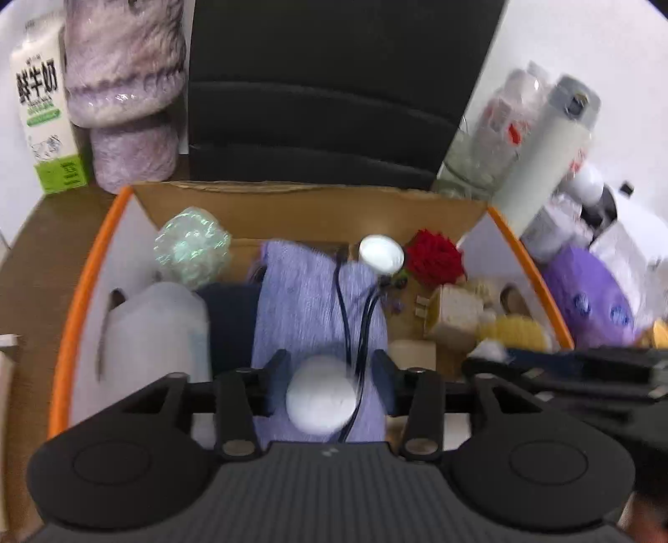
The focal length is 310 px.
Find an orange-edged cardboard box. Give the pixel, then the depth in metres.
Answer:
[120, 250], 0.175 metres

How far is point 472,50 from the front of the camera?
0.194m

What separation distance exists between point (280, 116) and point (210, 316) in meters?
0.183

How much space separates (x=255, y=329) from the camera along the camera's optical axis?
0.577ft

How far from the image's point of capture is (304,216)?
0.822 feet

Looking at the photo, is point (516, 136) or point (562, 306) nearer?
point (562, 306)

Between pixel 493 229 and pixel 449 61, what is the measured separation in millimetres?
161

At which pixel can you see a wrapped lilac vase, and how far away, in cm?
[125, 92], 19.2 cm

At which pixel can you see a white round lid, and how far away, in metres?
[382, 254], 0.270 metres

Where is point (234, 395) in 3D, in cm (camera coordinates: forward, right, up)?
(8.2, -2.8, -3.3)

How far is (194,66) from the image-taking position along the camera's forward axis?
196 millimetres

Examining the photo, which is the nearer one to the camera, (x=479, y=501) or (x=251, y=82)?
(x=479, y=501)

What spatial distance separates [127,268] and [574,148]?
1.446 feet

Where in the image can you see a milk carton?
(42, 104)

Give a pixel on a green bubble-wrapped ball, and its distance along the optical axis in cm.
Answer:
(192, 246), 18.9 cm

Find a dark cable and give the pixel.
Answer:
(343, 310)

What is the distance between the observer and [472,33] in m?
0.181

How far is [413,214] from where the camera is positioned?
0.878 ft

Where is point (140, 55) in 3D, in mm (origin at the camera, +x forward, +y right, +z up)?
(174, -162, 189)

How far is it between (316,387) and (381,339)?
0.070 meters

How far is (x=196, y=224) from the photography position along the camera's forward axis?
19.1 centimetres

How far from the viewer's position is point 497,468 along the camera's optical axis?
47 millimetres

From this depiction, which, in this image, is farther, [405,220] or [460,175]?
[460,175]
